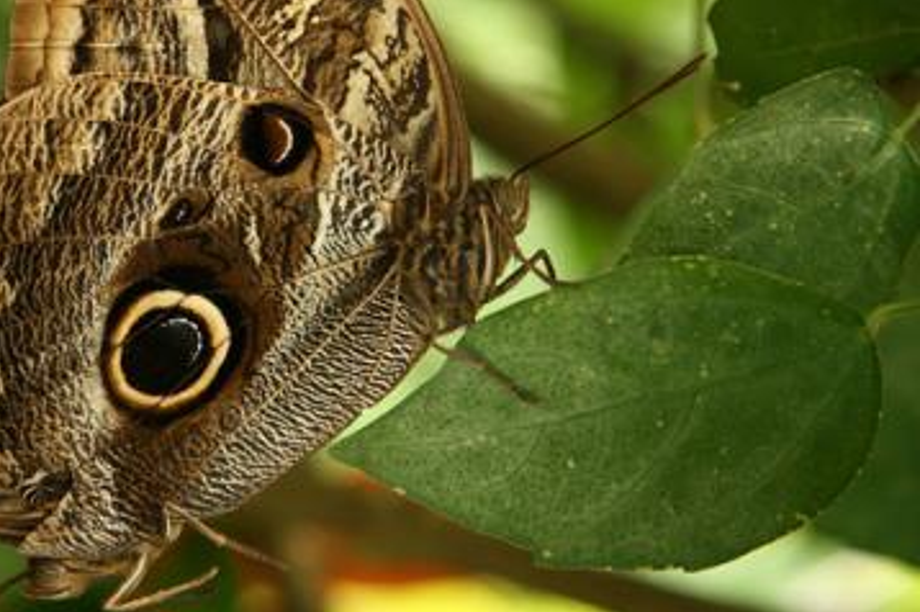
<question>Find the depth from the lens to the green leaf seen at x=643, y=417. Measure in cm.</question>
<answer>38.7cm, roughly.</answer>
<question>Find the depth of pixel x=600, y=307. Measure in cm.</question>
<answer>38.6cm, roughly.</answer>
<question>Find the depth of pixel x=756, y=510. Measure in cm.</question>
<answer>38.8cm, roughly.</answer>
